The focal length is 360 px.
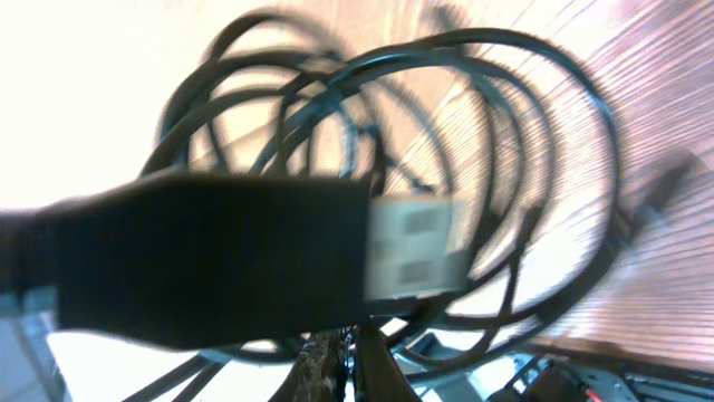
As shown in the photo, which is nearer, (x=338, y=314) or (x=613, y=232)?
(x=338, y=314)

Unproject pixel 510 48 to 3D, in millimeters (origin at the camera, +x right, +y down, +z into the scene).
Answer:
(139, -134, 321)

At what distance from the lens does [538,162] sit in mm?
362

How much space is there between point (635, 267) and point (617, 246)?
0.025 metres

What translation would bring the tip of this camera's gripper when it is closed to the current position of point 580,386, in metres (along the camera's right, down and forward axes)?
(0.297, 0.211, 0.375)

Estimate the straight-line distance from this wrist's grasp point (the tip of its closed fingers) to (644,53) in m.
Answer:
0.275

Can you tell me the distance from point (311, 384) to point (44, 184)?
0.895m

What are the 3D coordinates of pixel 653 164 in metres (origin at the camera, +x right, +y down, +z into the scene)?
(0.228, -0.026, 0.273)

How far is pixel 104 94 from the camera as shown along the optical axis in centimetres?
60.9

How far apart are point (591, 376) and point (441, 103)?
0.386 metres

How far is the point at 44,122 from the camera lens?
585 millimetres

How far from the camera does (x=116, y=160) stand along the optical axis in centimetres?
78.1

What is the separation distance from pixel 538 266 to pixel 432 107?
24.2 centimetres

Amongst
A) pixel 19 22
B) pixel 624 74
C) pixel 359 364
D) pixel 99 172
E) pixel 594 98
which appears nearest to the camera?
pixel 359 364

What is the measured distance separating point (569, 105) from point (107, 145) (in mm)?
799

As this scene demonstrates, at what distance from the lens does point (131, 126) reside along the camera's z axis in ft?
2.351

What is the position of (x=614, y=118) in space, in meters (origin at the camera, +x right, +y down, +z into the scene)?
(0.202, -0.062, 0.278)

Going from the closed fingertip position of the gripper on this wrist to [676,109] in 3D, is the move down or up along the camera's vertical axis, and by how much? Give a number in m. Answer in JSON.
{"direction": "up", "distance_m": 0.094}

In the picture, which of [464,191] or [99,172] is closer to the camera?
[464,191]

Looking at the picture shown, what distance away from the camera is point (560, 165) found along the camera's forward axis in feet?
1.130

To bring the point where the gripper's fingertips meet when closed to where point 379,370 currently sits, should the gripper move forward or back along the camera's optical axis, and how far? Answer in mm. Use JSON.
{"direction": "back", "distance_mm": 30}

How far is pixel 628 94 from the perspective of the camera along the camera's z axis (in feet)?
0.853

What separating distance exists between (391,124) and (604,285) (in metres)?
0.348

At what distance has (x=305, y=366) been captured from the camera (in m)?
0.066

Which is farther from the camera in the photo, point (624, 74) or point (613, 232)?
point (613, 232)

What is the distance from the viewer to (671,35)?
22.3cm

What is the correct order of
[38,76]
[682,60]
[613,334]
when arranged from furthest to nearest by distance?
[38,76] → [613,334] → [682,60]
